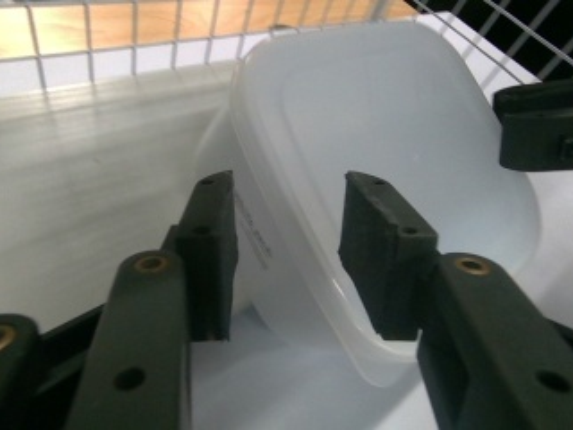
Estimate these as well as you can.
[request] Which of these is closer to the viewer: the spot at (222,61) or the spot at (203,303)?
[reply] the spot at (203,303)
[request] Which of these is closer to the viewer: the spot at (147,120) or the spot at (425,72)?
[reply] the spot at (425,72)
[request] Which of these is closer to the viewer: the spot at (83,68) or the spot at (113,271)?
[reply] the spot at (113,271)
